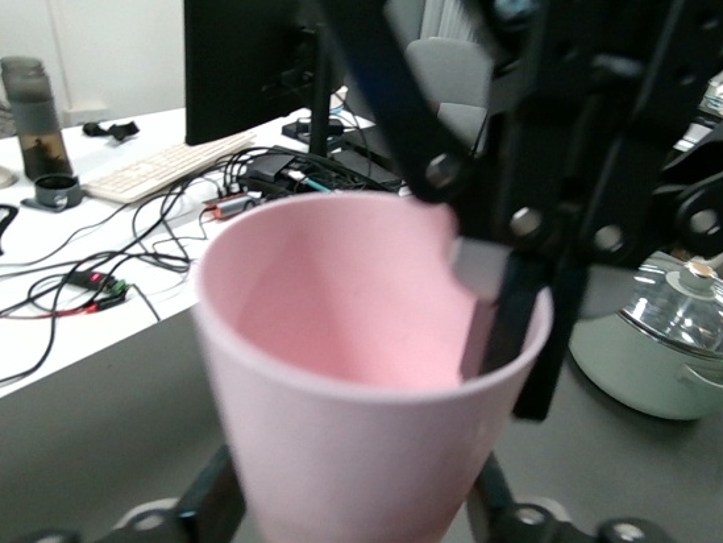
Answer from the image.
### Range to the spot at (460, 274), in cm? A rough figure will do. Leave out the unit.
12

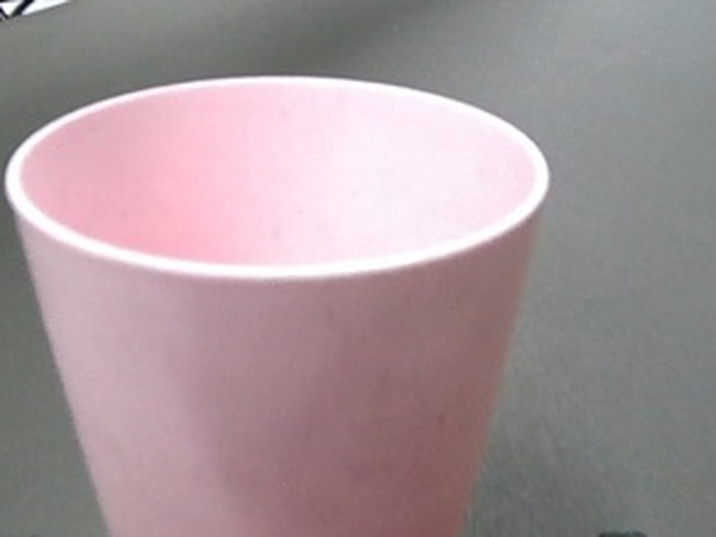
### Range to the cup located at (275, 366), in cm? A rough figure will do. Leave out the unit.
11

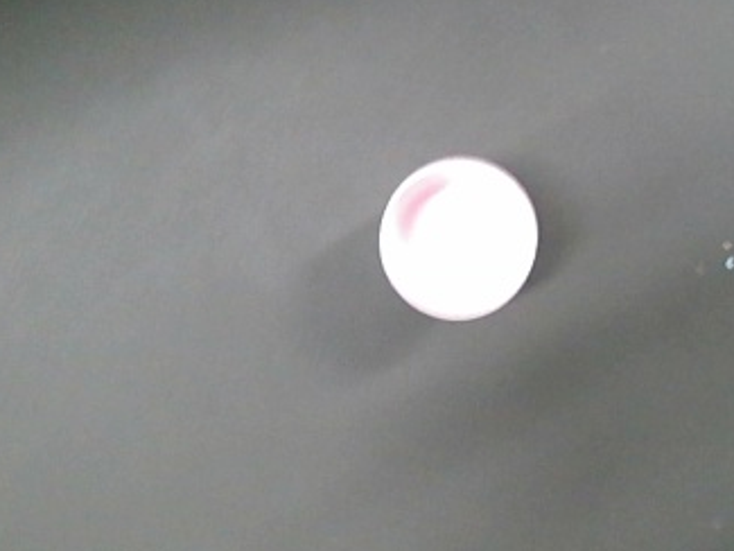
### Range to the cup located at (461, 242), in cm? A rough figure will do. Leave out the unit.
45

